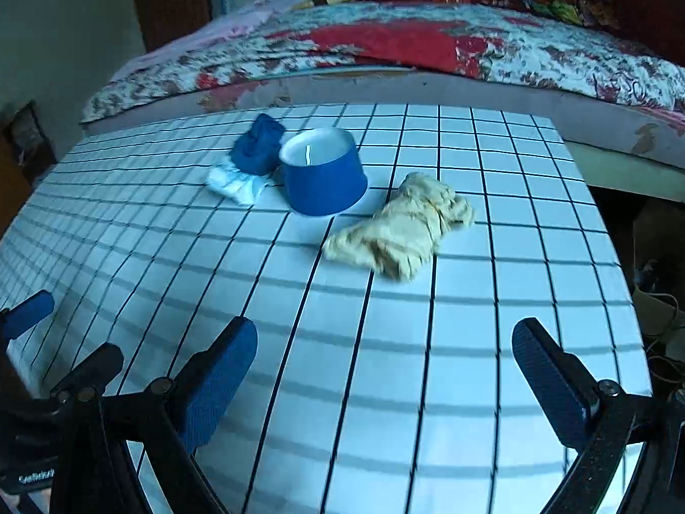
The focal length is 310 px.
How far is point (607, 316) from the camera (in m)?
0.180
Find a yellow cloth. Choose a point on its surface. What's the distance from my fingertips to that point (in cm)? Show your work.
Where the fingertips would meet: at (385, 317), depth ≈ 12.9 cm
Yellow cloth: at (401, 238), depth ≈ 19.7 cm
Forward = object depth - fingertip depth = 19.7 - 12.9 = 6.8 cm
Right of the fingertips ≈ 1.0 cm
Down from the fingertips ≈ -3.3 cm
Total distance = sqrt(forward^2 + right^2 + down^2) = sqrt(6.8^2 + 1.0^2 + (-3.3)^2) = 7.6 cm
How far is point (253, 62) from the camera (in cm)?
47.0
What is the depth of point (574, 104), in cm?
41.8
